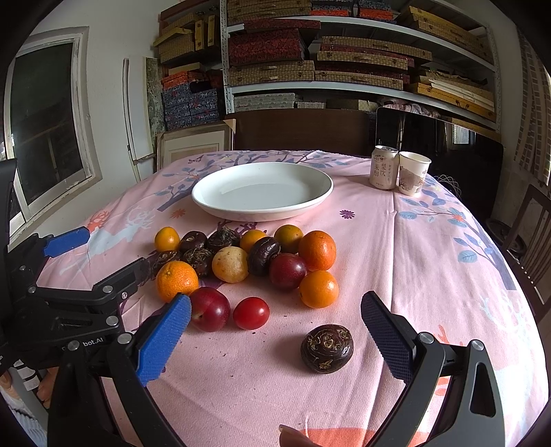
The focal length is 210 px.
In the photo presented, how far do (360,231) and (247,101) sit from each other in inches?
49.92

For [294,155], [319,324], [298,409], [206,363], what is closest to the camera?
[298,409]

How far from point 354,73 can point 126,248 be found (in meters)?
1.32

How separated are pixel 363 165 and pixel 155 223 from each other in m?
0.54

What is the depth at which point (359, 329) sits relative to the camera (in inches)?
6.55

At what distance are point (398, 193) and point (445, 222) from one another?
131 mm

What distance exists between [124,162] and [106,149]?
0.633 feet

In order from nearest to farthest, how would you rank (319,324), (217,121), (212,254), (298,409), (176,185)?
1. (298,409)
2. (319,324)
3. (212,254)
4. (176,185)
5. (217,121)

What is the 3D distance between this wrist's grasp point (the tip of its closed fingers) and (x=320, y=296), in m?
0.06

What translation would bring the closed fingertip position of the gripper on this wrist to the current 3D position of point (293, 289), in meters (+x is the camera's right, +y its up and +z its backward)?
(0.016, -0.017, -0.074)

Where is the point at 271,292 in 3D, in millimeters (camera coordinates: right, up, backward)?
(-6, -60, -213)

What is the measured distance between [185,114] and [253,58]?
2.330 ft

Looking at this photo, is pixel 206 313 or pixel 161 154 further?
pixel 161 154

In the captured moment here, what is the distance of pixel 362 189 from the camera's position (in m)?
0.42

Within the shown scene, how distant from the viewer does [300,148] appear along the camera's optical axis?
1194 millimetres

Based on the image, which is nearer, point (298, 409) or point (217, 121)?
point (298, 409)

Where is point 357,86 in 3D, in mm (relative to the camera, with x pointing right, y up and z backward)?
(465, 859, -941)

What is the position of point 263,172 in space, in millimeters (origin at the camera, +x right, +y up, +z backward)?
(-31, 145, -479)

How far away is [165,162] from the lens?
1.36 meters

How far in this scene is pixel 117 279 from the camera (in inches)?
4.19

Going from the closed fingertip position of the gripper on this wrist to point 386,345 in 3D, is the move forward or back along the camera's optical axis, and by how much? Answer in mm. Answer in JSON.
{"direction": "back", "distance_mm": 53}

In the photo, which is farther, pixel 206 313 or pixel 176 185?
pixel 176 185

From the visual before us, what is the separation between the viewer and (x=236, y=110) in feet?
3.99

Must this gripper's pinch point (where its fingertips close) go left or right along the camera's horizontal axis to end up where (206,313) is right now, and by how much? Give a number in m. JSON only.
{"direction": "left", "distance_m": 0.058}

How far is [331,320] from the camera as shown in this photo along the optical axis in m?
0.18

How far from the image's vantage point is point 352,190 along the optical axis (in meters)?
0.41

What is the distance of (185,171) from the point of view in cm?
58.7
